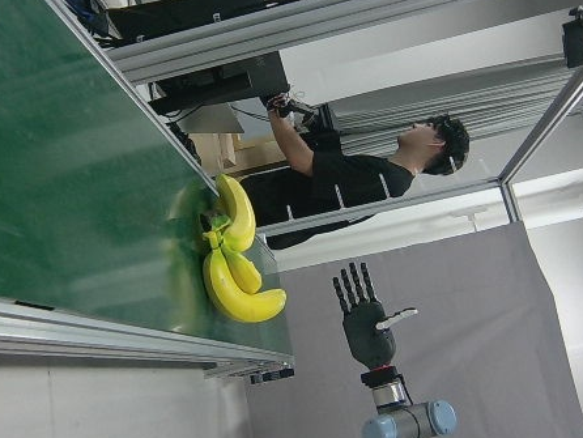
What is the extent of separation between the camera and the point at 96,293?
0.457m

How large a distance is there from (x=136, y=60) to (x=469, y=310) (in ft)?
4.432

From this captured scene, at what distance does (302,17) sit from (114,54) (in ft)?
0.857

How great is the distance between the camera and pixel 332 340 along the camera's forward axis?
186.9 cm

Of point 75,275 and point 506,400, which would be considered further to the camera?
point 506,400

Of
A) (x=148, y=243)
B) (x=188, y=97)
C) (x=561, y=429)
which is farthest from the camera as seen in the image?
(x=561, y=429)

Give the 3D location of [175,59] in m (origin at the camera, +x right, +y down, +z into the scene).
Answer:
(-0.159, -0.220, 0.814)

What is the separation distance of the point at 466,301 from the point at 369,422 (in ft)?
2.125

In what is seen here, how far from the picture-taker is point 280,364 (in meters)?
1.449

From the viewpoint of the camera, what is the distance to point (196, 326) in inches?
29.01

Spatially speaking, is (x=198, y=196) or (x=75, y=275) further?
(x=198, y=196)

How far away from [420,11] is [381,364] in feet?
3.070

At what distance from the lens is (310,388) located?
184.7 centimetres

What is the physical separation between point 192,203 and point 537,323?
1312 mm

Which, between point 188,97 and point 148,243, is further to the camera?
point 188,97

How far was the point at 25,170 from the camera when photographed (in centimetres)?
38.3

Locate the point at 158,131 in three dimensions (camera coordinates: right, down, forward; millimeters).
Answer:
(-166, -109, 741)

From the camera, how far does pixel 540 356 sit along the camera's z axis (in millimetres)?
1772

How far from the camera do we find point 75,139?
47.4cm

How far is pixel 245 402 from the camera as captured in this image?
1.850m

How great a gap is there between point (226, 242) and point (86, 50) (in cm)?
42.1

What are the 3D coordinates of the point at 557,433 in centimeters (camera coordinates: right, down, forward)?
(72.6, 58.6, 171.6)

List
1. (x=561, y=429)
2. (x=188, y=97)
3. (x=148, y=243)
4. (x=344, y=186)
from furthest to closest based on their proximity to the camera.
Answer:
(x=344, y=186) → (x=561, y=429) → (x=188, y=97) → (x=148, y=243)
